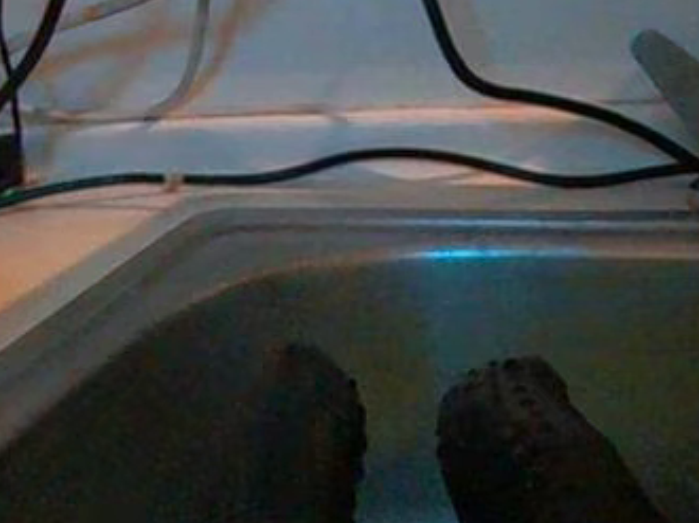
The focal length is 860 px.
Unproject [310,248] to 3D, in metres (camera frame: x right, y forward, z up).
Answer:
(-0.017, 0.381, 0.006)

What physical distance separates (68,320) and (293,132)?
0.187 m

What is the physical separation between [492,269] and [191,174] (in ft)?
0.644

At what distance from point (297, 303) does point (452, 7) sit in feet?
0.548

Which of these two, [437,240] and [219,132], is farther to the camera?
[219,132]

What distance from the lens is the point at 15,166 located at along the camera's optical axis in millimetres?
496

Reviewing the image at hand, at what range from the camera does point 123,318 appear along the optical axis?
0.324 m

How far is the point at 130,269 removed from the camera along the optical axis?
0.368 metres

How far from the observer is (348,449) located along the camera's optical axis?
8.5 cm

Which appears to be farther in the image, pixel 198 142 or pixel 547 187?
pixel 198 142

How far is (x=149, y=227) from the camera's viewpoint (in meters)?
0.425

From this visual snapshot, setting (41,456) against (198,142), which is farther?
(198,142)

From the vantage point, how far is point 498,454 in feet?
0.271

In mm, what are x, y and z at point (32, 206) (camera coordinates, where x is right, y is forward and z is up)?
(-177, 477, 31)

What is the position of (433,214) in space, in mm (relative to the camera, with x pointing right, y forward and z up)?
(39, 392, 21)

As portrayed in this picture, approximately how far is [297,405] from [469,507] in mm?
21

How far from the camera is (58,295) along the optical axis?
35.0 cm

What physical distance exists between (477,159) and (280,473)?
0.374 meters

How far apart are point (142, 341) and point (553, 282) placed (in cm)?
17.1

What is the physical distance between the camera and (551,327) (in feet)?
1.192

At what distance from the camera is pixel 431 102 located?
44.4 cm

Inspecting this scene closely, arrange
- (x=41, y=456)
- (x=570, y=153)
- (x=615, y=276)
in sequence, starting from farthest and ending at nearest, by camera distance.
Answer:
(x=570, y=153) > (x=615, y=276) > (x=41, y=456)

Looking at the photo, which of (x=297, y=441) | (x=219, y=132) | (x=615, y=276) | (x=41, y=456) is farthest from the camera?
(x=219, y=132)
